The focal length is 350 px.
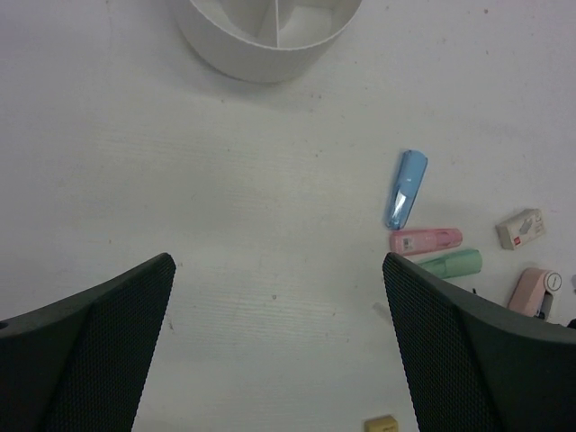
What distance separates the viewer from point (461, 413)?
0.284 feet

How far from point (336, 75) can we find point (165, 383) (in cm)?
33.6

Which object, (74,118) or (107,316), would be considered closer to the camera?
(107,316)

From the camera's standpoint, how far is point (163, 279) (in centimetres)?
13.5

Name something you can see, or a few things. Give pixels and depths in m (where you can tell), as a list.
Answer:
- small tan eraser [382, 424]
- boxed eraser [521, 229]: 0.398 m
- pink stapler [533, 292]: 0.395 m

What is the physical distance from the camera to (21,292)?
28.3 centimetres

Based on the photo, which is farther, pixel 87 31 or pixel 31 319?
pixel 87 31

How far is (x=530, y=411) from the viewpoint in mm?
64

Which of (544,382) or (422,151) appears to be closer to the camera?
(544,382)

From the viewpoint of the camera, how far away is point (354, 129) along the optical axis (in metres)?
0.36

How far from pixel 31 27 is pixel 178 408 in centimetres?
34.7

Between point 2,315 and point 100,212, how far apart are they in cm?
11.0

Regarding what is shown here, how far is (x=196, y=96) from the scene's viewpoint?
317mm

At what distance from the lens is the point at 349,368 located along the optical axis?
1.183 feet

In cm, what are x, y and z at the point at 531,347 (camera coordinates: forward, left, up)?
(6.4, -4.4, -2.4)

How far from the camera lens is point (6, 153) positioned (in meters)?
0.28

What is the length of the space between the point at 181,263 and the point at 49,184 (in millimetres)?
125

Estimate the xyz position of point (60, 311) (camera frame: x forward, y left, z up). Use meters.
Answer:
(0.085, 0.057, -0.023)
